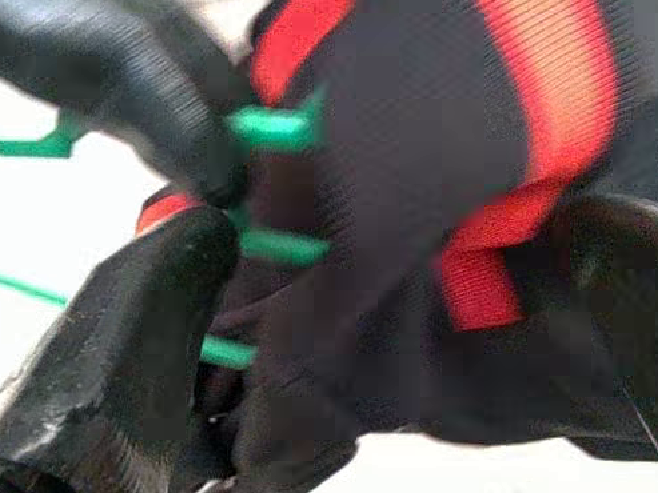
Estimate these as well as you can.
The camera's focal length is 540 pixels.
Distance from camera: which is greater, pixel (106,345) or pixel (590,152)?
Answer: pixel (590,152)
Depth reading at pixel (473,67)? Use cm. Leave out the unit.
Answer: 8.3
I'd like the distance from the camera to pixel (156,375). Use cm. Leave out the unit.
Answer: 6.6
